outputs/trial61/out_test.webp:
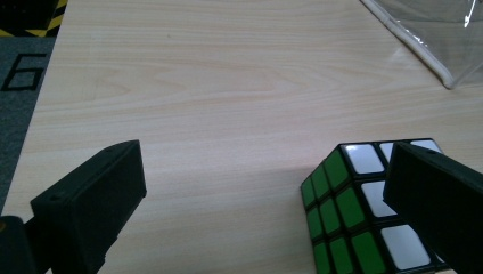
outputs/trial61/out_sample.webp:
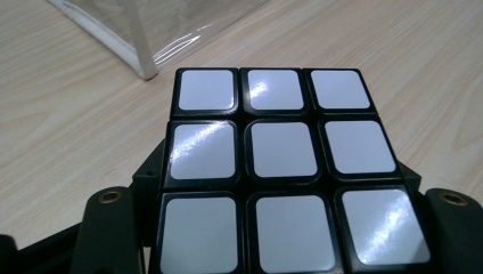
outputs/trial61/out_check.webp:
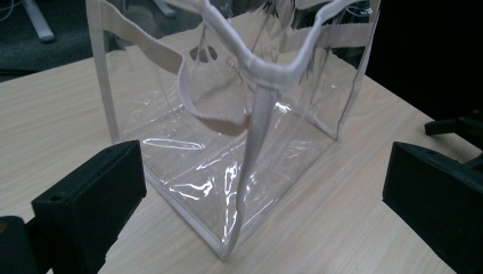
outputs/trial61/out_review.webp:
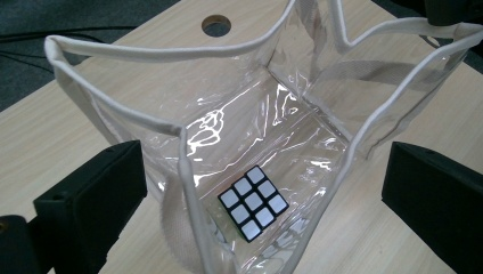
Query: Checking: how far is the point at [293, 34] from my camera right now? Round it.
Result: 0.41m
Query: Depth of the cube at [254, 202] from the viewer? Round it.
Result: 0.26m
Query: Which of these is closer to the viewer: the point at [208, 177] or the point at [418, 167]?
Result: The point at [418, 167]
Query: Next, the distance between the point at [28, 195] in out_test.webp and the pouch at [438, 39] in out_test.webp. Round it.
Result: 0.42m
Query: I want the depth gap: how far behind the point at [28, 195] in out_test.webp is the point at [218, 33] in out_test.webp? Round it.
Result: 0.10m
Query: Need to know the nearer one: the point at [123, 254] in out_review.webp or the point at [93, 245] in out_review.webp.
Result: The point at [93, 245] in out_review.webp
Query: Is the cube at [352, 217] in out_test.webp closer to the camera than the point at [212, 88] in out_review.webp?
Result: Yes
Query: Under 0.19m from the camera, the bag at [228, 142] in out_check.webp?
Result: No
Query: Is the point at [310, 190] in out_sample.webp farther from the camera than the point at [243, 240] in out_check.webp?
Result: No
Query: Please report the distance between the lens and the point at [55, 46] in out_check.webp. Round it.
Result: 1.33m
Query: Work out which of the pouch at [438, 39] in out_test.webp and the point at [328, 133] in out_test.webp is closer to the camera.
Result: The point at [328, 133] in out_test.webp
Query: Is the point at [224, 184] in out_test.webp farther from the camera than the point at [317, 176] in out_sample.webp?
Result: Yes
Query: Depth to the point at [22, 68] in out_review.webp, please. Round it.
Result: 1.08m
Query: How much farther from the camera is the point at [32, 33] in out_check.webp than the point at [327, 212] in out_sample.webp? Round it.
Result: 1.29m
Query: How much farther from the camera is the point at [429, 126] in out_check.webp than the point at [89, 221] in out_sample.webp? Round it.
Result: 0.35m
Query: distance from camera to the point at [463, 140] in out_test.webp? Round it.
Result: 0.21m
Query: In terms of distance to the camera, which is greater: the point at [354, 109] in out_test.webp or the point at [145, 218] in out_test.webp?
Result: The point at [354, 109] in out_test.webp
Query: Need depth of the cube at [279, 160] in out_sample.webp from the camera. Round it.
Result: 0.07m
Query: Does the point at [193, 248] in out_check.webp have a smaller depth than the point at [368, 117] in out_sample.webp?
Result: No
